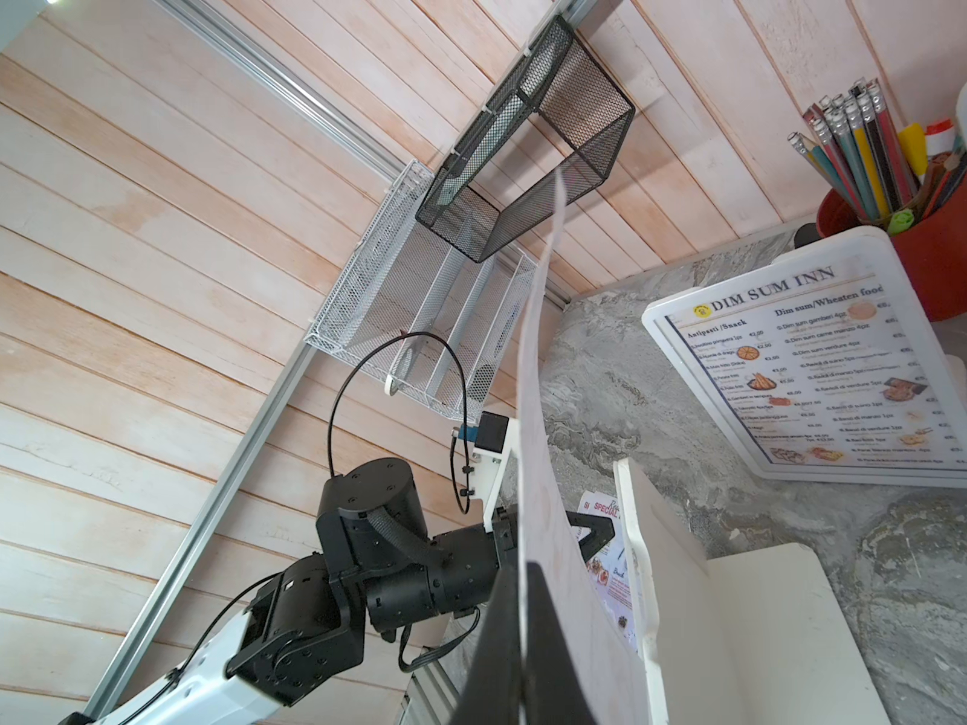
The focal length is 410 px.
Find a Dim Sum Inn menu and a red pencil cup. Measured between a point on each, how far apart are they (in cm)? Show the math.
Dim Sum Inn menu: pixel (805, 353), depth ~ 29.6 cm
Red pencil cup: pixel (950, 252), depth ~ 31.8 cm
Offset in the image plane ~ 14.9 cm
Depth offset = 31.8 - 29.6 = 2.2 cm
Straight-line distance = sqrt(offset in the image plane**2 + depth offset**2) = sqrt(14.9**2 + 2.2**2) = 15.1 cm
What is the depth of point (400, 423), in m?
0.783
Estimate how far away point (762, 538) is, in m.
0.399
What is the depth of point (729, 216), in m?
0.611
